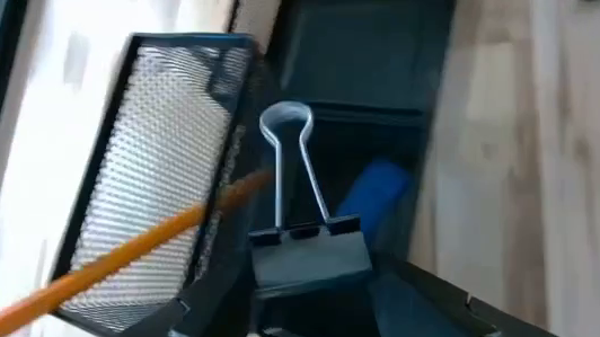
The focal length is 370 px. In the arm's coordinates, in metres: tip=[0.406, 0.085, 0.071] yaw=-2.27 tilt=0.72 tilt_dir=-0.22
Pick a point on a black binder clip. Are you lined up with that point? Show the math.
Black binder clip: at (307, 258)
Where the gripper would land, going straight down: (318, 269)
Error right in the picture ≈ 0.001 m
Error up in the picture ≈ 0.002 m
Picture right, in the arm's axes = (cos(yaw), sin(yaw)) = (cos(-2.27), sin(-2.27)) = (-0.644, -0.765)
Picture up, in the arm's axes = (-sin(yaw), cos(yaw)) = (0.765, -0.644)
Move = error right × picture right + error up × picture up = 0.001 × (-0.644, -0.765) + 0.002 × (0.765, -0.644) = (0.001, -0.002) m
Target = tip + move = (0.406, 0.085) + (0.001, -0.002) = (0.407, 0.083) m
Distance to move = √(0.001² + (-0.002)²) = 0.002 m
Lined up (within 0.02 m)? 0.002 < 0.02, so yes
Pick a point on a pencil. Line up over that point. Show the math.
Pencil: at (114, 265)
Where the gripper would land, going straight down: (318, 269)
Error right in the picture ≈ -0.063 m
Error up in the picture ≈ 0.002 m
Picture right, in the arm's axes = (cos(yaw), sin(yaw)) = (cos(-2.27), sin(-2.27)) = (-0.644, -0.765)
Picture up, in the arm's axes = (-sin(yaw), cos(yaw)) = (0.765, -0.644)
Move = error right × picture right + error up × picture up = -0.063 × (-0.644, -0.765) + 0.002 × (0.765, -0.644) = (0.042, 0.047) m
Target = tip + move = (0.406, 0.085) + (0.042, 0.047) = (0.448, 0.132) m
Distance to move = √(0.042² + 0.047²) = 0.063 m
Lined up to begin with (within 0.02 m)? 0.063 ≥ 0.02, so no
